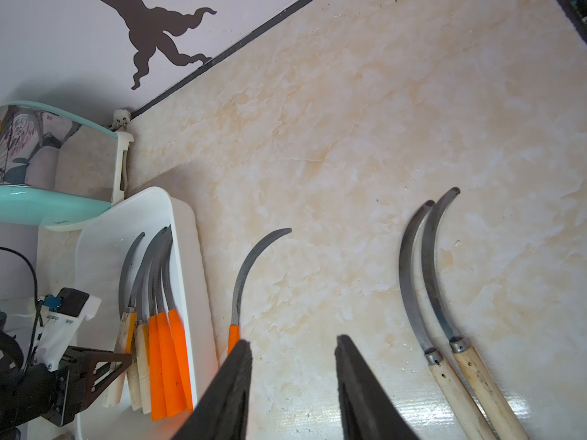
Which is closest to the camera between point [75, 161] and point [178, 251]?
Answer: Point [178, 251]
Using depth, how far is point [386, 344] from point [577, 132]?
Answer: 12.1 inches
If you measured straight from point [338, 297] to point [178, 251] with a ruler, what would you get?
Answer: 9.5 inches
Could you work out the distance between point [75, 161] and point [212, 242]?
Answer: 11.4 inches
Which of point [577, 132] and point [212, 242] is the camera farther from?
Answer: Point [212, 242]
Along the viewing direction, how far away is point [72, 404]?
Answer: 12.9 inches
